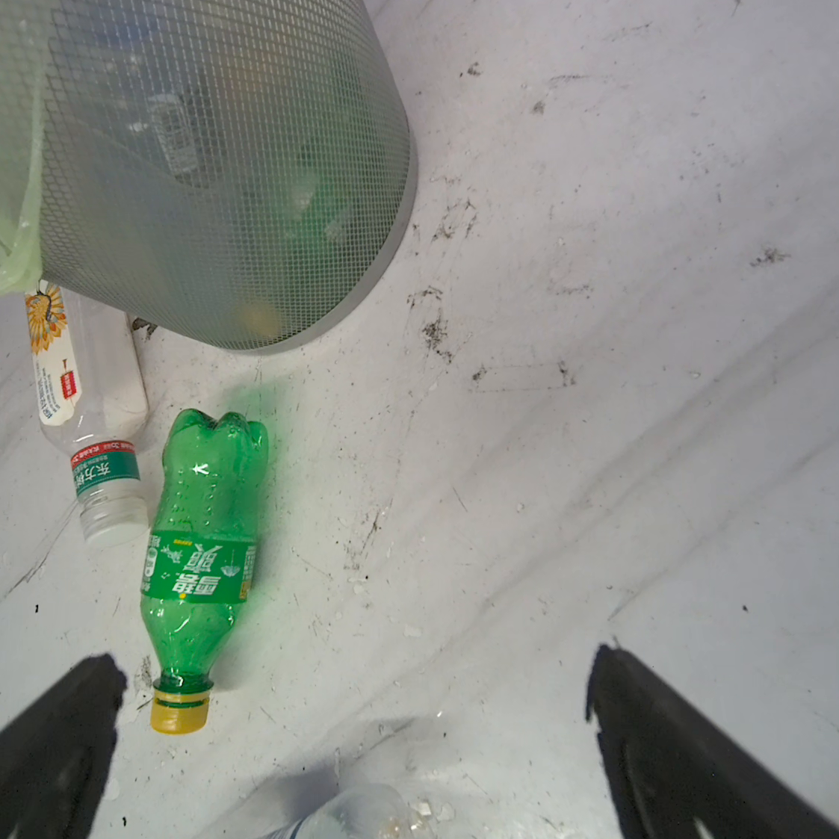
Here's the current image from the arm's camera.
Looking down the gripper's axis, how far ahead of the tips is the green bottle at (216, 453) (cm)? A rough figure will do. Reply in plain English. 18 cm in the pointing direction.
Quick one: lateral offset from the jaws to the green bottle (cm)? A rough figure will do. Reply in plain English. It's 8 cm left.
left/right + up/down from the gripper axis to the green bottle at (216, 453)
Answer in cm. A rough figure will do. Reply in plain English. The gripper should go 8 cm left and 7 cm down.
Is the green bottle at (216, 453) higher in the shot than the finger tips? Yes.
